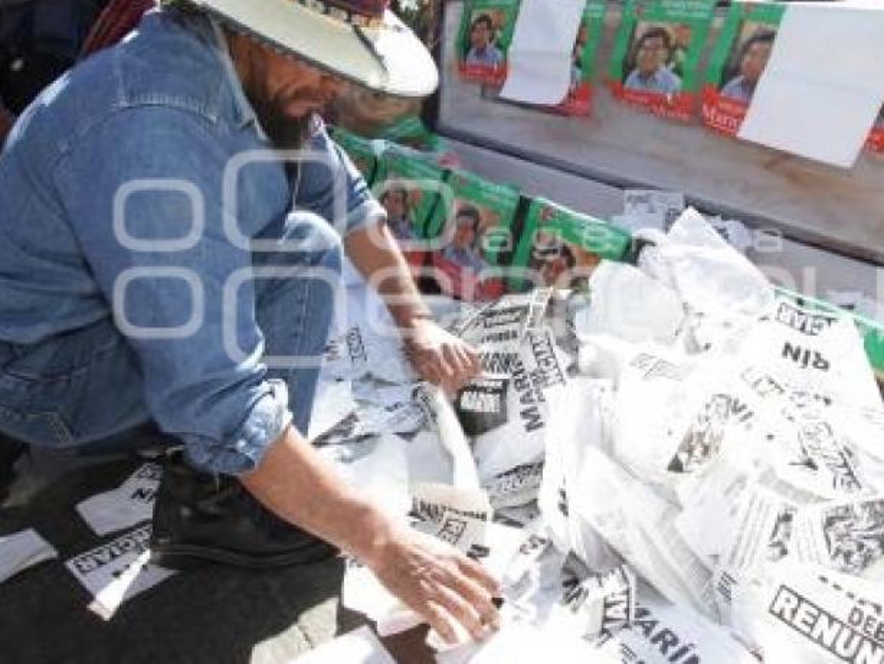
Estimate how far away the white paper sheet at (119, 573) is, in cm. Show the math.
Endpoints: (89, 611), (171, 570)
Real span ≈ 16.6 cm
Span in the image = √((171 − 89)² + (611 − 570)²) = 92 px
Focal length ≈ 820 px
Depth = focal length × real span / span in the image = 820 × 16.6 / 92 = 148.0 cm
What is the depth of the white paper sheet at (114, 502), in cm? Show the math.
Endpoints: (80, 517), (160, 469)
Real span ≈ 18.7 cm
Span in the image = √((160 − 80)² + (517 − 469)²) = 93 px
Depth = focal length × real span / span in the image = 820 × 18.7 / 93 = 164.9 cm
